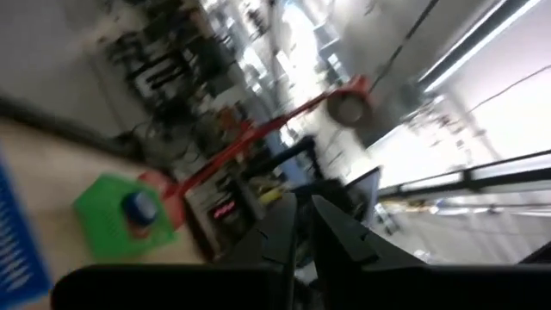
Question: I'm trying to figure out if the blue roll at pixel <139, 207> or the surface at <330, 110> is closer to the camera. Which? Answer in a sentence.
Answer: That would be the blue roll at pixel <139, 207>.

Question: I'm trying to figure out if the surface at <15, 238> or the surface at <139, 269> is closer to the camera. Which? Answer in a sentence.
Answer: That would be the surface at <139, 269>.

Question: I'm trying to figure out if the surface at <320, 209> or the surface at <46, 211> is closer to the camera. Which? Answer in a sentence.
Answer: That would be the surface at <320, 209>.

